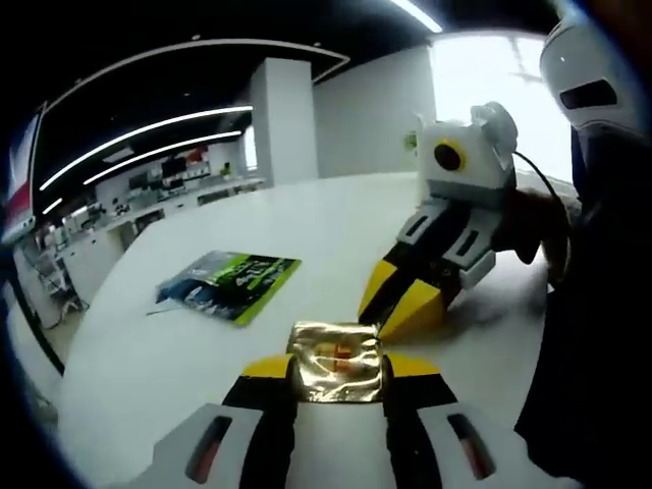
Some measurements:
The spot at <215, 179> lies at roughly 378.7 centimetres from the camera.
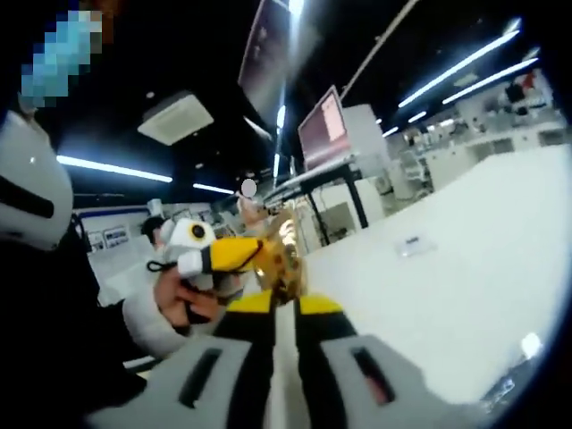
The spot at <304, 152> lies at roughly 81.5 centimetres from the camera.
